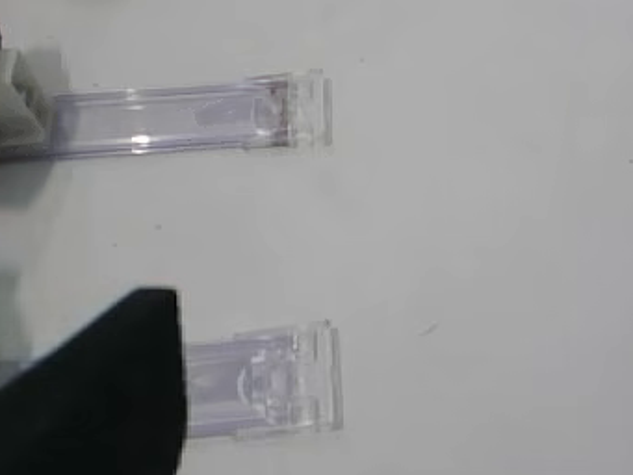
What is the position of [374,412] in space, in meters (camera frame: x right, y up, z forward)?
(0.021, -0.062, 0.328)

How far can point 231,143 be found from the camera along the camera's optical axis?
39.8cm

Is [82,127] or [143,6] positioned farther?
[143,6]

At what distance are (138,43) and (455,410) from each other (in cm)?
23.0

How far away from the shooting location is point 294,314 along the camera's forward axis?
352 millimetres

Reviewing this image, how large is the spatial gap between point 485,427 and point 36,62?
264 mm

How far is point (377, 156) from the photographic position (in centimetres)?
38.7

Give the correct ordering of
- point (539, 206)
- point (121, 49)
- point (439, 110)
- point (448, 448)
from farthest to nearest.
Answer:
point (121, 49) > point (439, 110) > point (539, 206) > point (448, 448)

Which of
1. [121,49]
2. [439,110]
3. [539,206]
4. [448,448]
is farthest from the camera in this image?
[121,49]

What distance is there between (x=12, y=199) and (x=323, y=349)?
149 millimetres

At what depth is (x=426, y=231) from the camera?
365 mm

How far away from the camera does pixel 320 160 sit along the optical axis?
38.9cm

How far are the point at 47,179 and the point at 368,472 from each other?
0.185 m

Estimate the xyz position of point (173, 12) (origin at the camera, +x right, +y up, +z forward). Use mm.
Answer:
(-69, 109, 443)

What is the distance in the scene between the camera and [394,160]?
0.385m

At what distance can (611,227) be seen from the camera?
1.172ft

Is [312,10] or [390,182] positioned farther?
[312,10]

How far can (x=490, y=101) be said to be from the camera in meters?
0.397

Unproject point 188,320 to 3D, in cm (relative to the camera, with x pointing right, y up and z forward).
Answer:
(-4.8, -3.1, 35.6)

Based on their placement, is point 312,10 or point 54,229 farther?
point 312,10

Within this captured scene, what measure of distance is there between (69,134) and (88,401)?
1.084 feet

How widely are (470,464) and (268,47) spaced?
0.702 ft

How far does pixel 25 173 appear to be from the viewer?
400mm
